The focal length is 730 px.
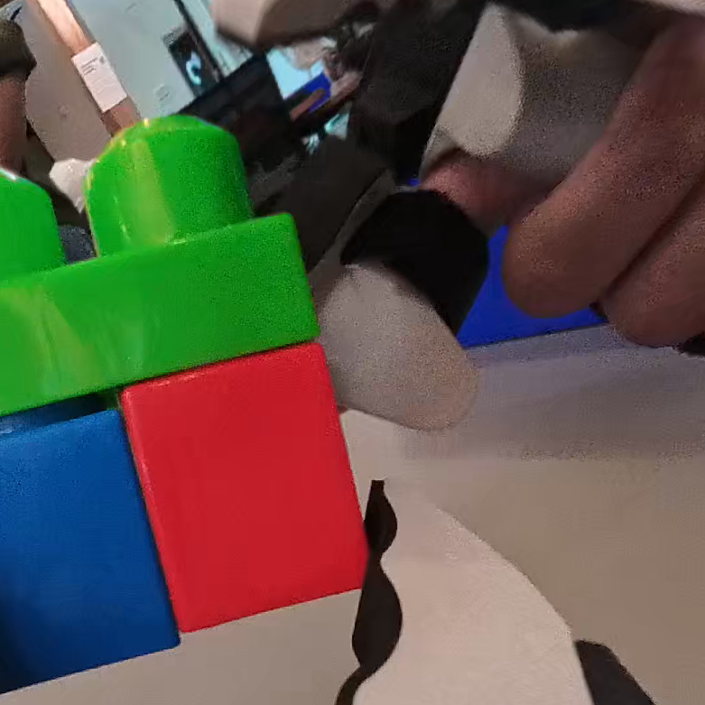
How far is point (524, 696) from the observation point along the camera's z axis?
0.266ft

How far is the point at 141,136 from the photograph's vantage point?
11.4cm

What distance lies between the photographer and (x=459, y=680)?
0.267ft

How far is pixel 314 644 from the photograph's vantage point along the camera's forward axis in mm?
312

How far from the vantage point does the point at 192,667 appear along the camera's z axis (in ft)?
1.10

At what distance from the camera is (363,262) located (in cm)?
18.3

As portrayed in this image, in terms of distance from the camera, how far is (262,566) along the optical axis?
0.358ft
